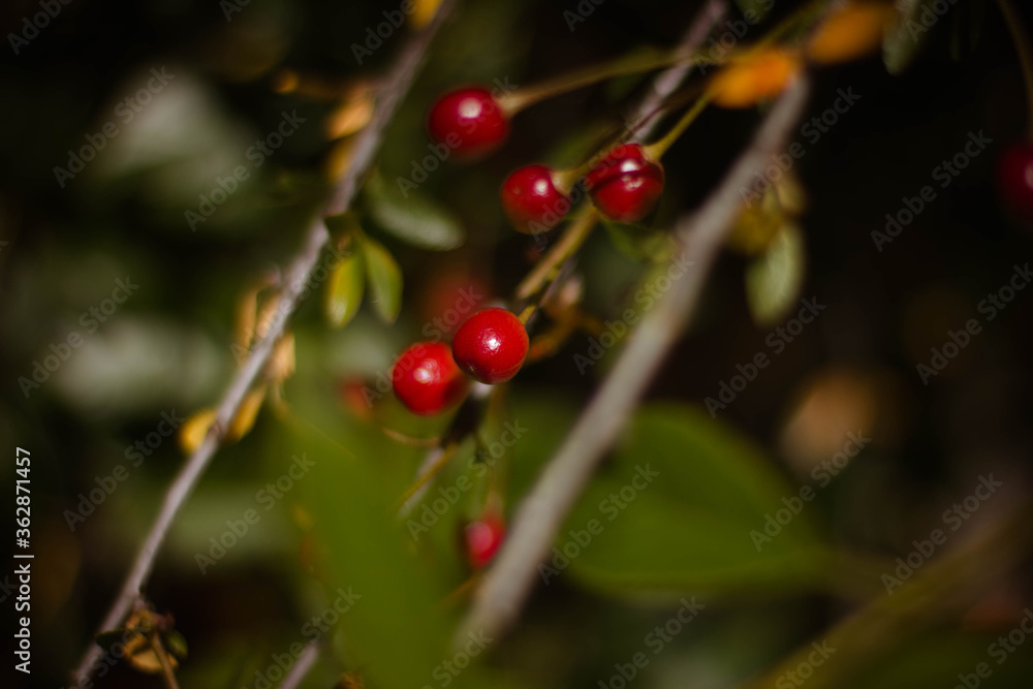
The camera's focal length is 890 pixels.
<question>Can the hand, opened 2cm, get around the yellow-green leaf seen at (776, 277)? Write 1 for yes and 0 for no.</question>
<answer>1</answer>
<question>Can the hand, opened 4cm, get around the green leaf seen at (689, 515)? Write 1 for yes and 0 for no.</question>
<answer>1</answer>
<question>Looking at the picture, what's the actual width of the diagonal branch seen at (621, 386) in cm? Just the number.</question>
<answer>0.5</answer>
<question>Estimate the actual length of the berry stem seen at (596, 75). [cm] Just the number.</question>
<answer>2.6</answer>
